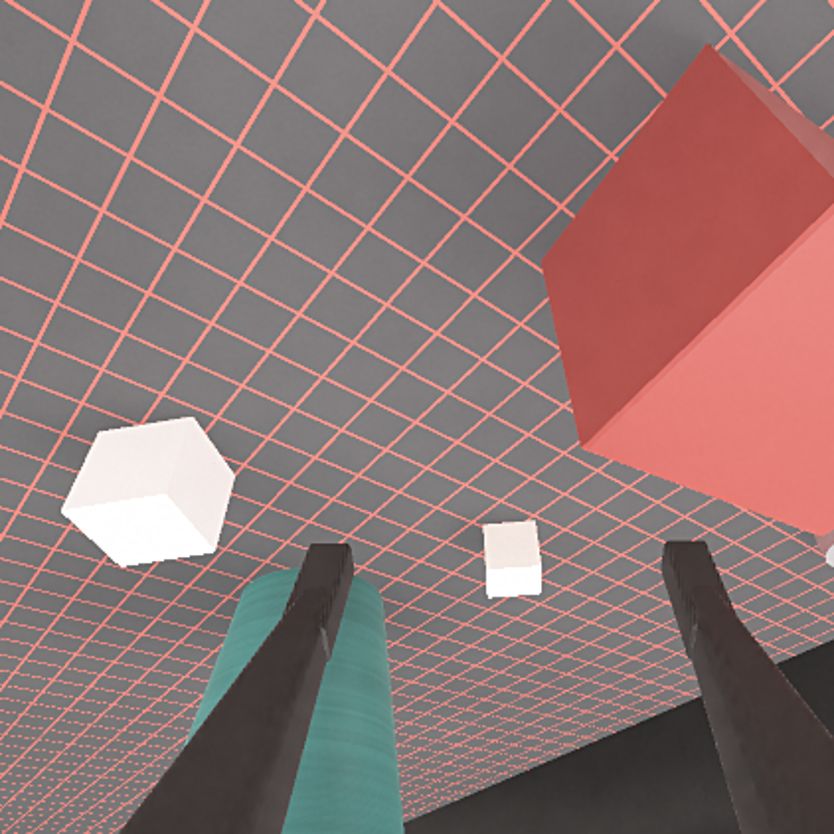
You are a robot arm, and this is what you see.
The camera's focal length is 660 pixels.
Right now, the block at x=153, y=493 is 10 centimeters from the gripper tips.
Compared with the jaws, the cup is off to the left.
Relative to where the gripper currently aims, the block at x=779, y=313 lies 4 centimeters to the right and 6 centimeters up.
